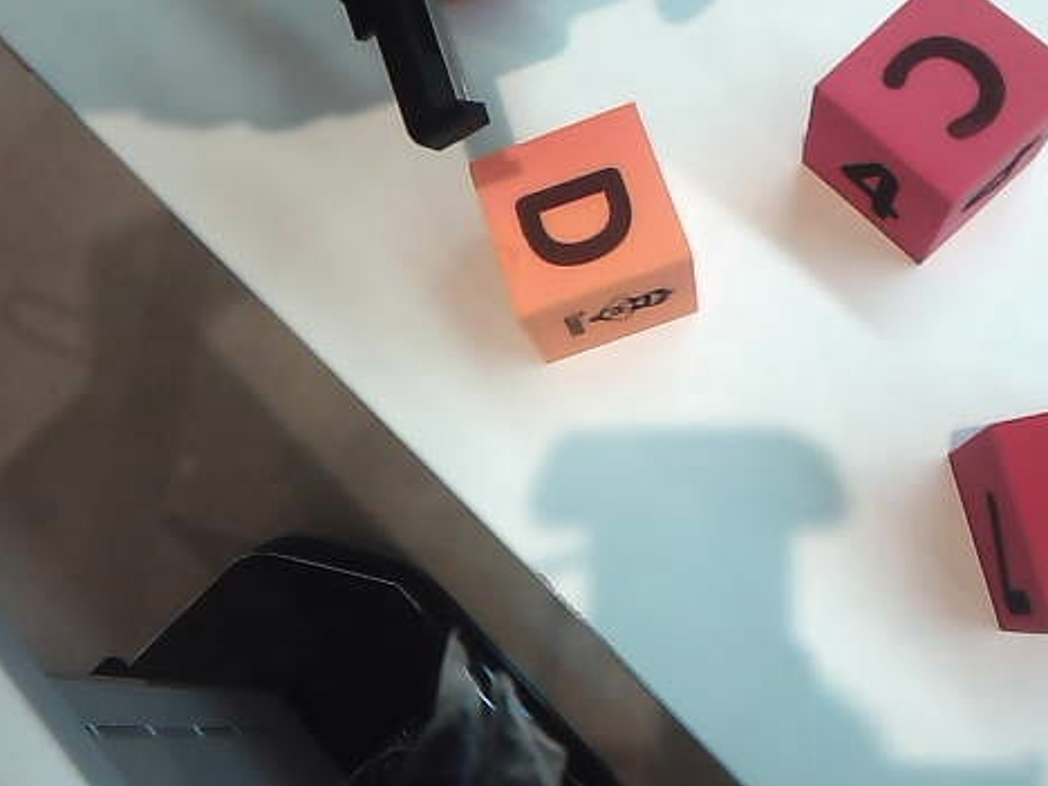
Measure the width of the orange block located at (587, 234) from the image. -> 0.05 m
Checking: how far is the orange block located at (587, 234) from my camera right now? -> 0.28 m
